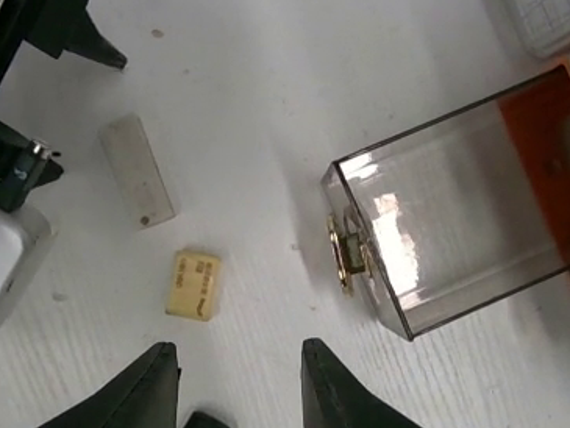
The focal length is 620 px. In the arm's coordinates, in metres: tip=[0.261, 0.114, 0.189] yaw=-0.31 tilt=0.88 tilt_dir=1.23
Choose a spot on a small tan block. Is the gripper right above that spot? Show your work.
Small tan block: pixel (197, 271)
Going straight down, the gripper lands at: (241, 316)
Error right in the image ~ -0.021 m
Error up in the image ~ 0.024 m
Image right, in the arm's axes = (cos(yaw), sin(yaw)) = (cos(-0.31), sin(-0.31)) = (0.952, -0.305)
Image up, in the arm's axes = (-sin(yaw), cos(yaw)) = (0.305, 0.952)
Move = error right * image right + error up * image up = -0.021 * (0.952, -0.305) + 0.024 * (0.305, 0.952) = (-0.013, 0.029) m
New position = tip + move = (0.261, 0.114) + (-0.013, 0.029) = (0.248, 0.143) m
Distance to move = sqrt((-0.013)**2 + 0.029**2) = 0.032 m
Lined up (within 0.02 m)? 0.032 >= 0.02, so no
